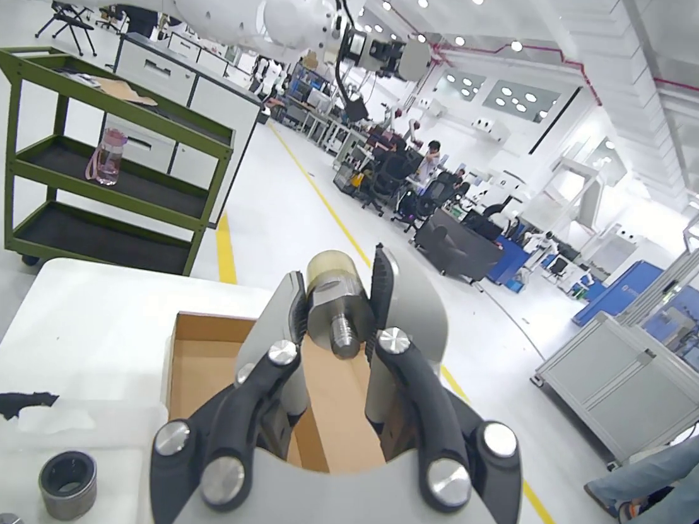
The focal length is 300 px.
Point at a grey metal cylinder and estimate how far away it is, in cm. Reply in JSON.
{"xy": [67, 480], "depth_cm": 30.3}
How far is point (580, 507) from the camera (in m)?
1.494
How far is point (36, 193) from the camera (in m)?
1.436
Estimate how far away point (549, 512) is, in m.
1.380
